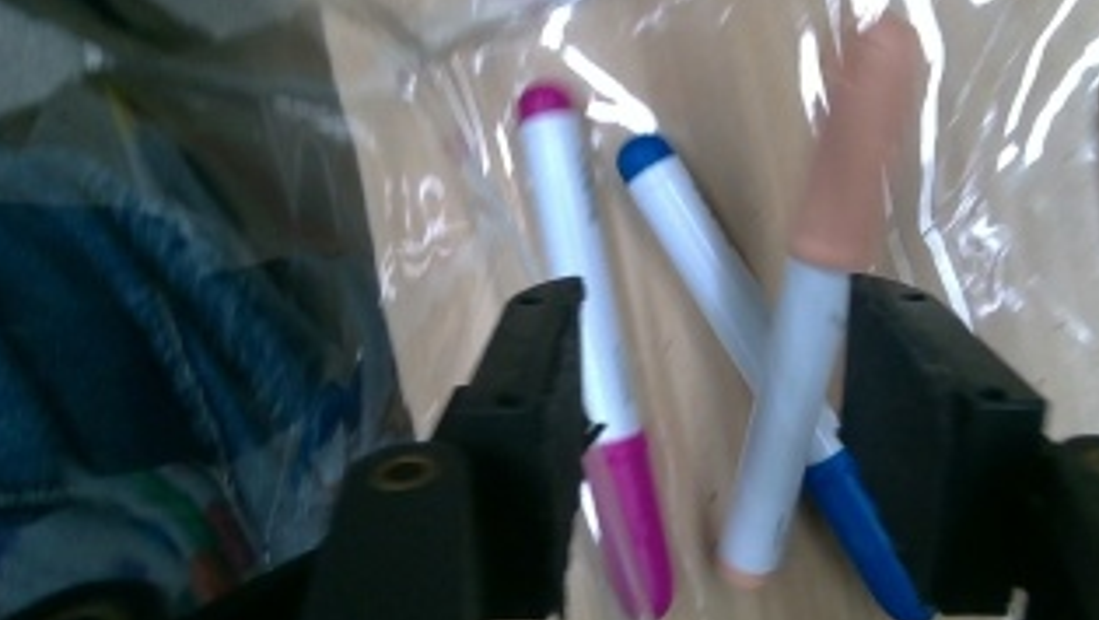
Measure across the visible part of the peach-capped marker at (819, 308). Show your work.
Real span: about 14.5 cm
Opposite edges: (754, 585), (889, 20)
Span in pixels = sqrt((889 - 754)^2 + (585 - 20)^2) = 581 px
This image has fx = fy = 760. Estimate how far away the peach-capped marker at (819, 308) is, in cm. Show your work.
Distance from the camera = focal length * real span / span in pixels = 760 * 14.5 / 581 = 19.0 cm
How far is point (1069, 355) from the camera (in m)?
0.19
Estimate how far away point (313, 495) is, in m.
0.23
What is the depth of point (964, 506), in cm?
7.0
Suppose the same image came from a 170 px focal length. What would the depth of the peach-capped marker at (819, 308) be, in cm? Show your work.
Distance from the camera = focal length * real span / span in pixels = 170 * 14.5 / 581 = 4.2 cm
